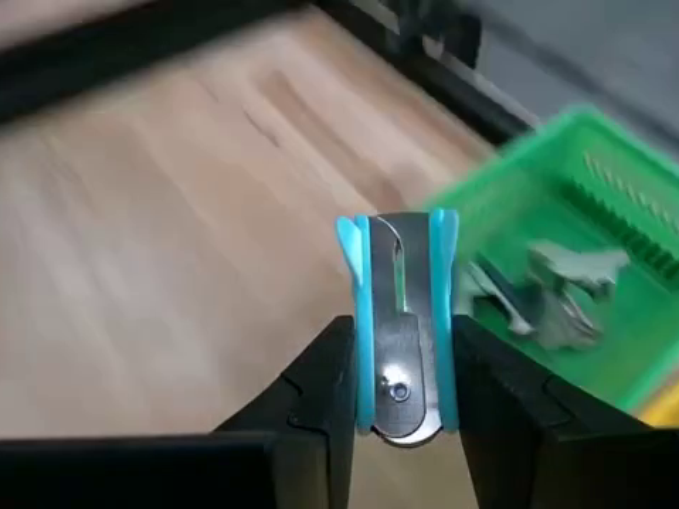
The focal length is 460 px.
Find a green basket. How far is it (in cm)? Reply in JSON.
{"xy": [576, 189], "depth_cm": 27.3}
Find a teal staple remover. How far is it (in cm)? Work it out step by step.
Pixel: (400, 243)
Endpoints: (396, 212), (416, 445)
Span in the image = √((416 - 396)² + (445 - 212)²) = 234 px
Real span ≈ 5.3 cm
Depth = focal length · real span / span in the image = 460 · 5.3 / 234 = 10.4 cm
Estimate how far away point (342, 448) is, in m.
0.075
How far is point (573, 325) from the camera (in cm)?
21.8
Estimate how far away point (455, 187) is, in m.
0.217
